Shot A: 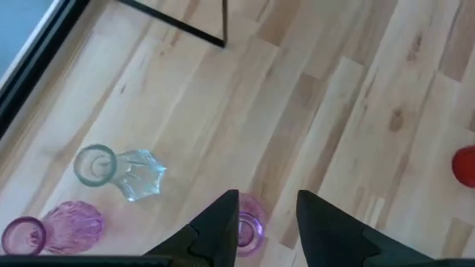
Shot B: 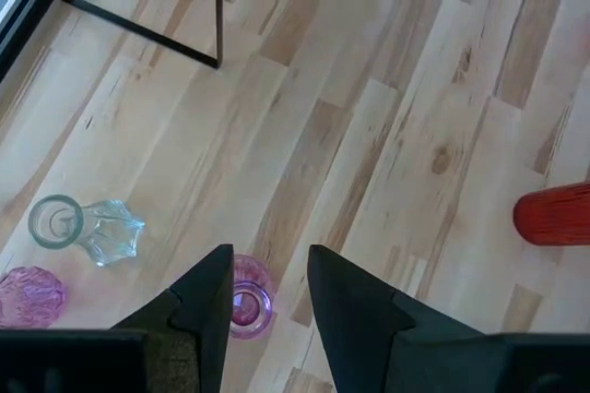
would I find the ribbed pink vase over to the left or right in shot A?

Left.

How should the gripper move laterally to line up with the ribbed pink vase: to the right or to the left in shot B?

Left.

